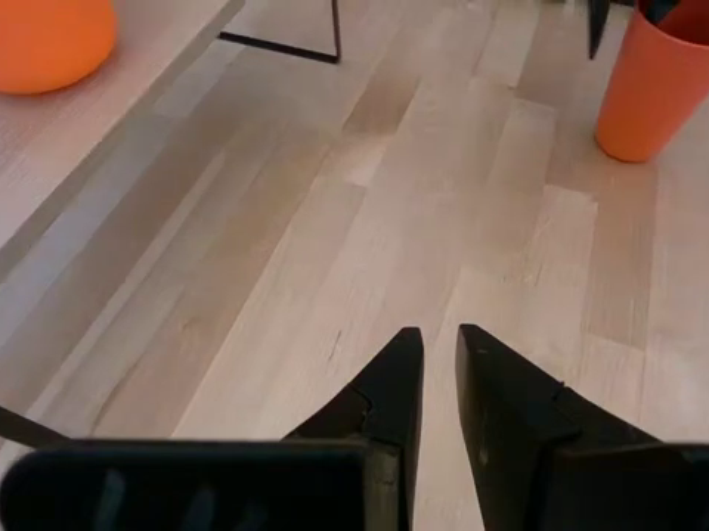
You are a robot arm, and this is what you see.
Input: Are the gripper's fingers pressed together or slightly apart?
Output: Slightly apart
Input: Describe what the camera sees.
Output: The camera looks down at a light wood surface made of joined strips, with the gripper's two black fingers at the bottom of the view. A reddish-orange cup with something dark in it stands at the upper right. At the upper left, a rounded orange object sits on a raised wooden shelf with thin black metal supports.
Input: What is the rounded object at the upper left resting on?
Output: It is resting on a raised light wood shelf.
Input: How would the gripper need to translate, in its own coordinates, for its tips to touch the red cup @ (674, 74)?
Output: right 0.190 metres, up 0.072 metres, forward 0.266 metres
